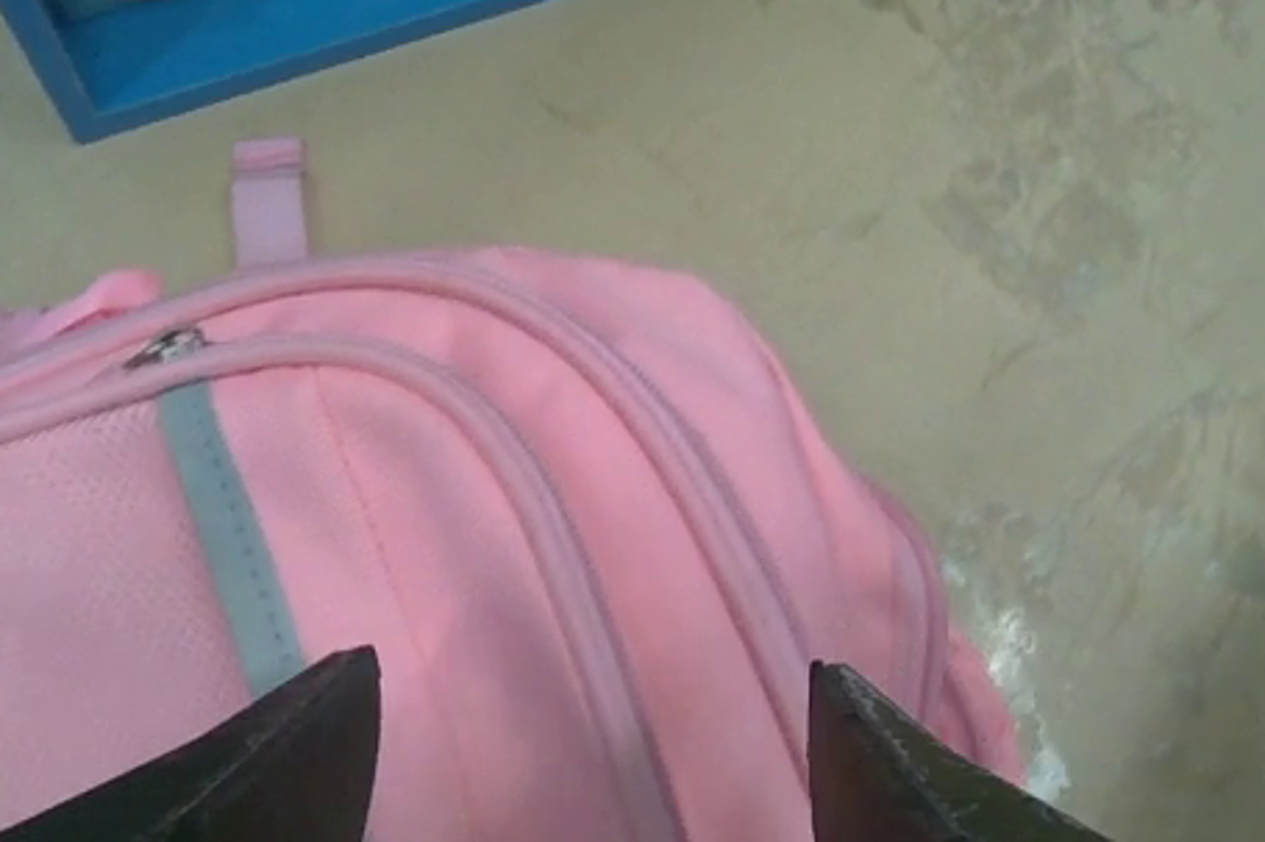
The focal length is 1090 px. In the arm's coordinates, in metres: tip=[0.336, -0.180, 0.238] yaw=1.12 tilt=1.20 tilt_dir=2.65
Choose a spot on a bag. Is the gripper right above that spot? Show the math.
Bag: at (48, 537)
Where the gripper would land: (580, 716)
Error right in the image ~ -0.092 m
Error up in the image ~ 0.031 m
Image right, in the arm's axes = (cos(yaw), sin(yaw)) = (cos(1.12), sin(1.12)) = (0.436, 0.900)
Image up, in the arm's axes = (-sin(yaw), cos(yaw)) = (-0.900, 0.436)
Move = error right * image right + error up * image up = -0.092 * (0.436, 0.900) + 0.031 * (-0.900, 0.436) = (-0.068, -0.069) m
Target = tip + move = (0.336, -0.180) + (-0.068, -0.069) = (0.268, -0.249) m
Length of the move = sqrt((-0.068)**2 + (-0.069)**2) = 0.097 m
Lined up (within 0.02 m)? 0.097 >= 0.02, so no
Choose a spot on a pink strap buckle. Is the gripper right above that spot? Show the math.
Pink strap buckle: at (271, 220)
Where the gripper would land: (580, 716)
Error right in the image ~ -0.113 m
Error up in the image ~ 0.217 m
Image right, in the arm's axes = (cos(yaw), sin(yaw)) = (cos(1.12), sin(1.12)) = (0.436, 0.900)
Image up, in the arm's axes = (-sin(yaw), cos(yaw)) = (-0.900, 0.436)
Move = error right * image right + error up * image up = -0.113 * (0.436, 0.900) + 0.217 * (-0.900, 0.436) = (-0.245, -0.007) m
Target = tip + move = (0.336, -0.180) + (-0.245, -0.007) = (0.091, -0.187) m
Length of the move = sqrt((-0.245)**2 + (-0.007)**2) = 0.245 m
Lined up (within 0.02 m)? 0.245 >= 0.02, so no
